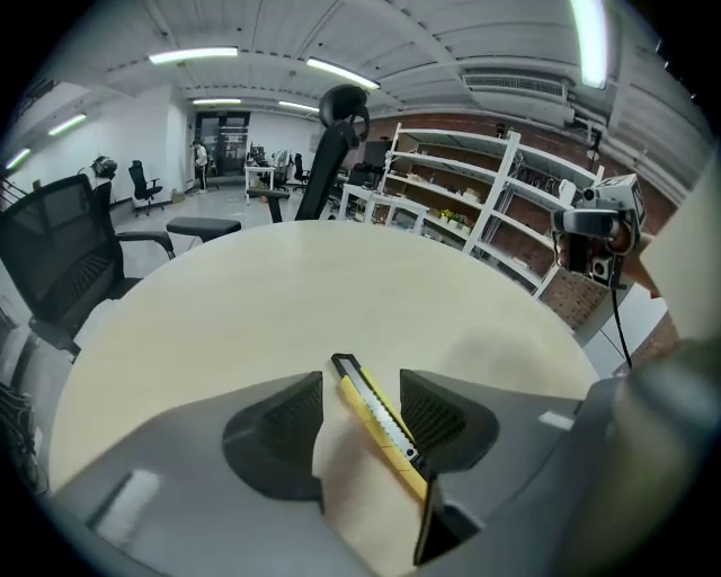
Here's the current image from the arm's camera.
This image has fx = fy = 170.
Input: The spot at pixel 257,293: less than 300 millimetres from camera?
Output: yes
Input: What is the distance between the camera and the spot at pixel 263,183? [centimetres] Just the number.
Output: 323
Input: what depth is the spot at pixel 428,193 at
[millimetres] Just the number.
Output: 2763
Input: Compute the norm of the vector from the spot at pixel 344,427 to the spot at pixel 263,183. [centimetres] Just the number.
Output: 453
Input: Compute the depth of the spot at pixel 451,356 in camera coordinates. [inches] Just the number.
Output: 7
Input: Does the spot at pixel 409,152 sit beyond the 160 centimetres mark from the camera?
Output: yes
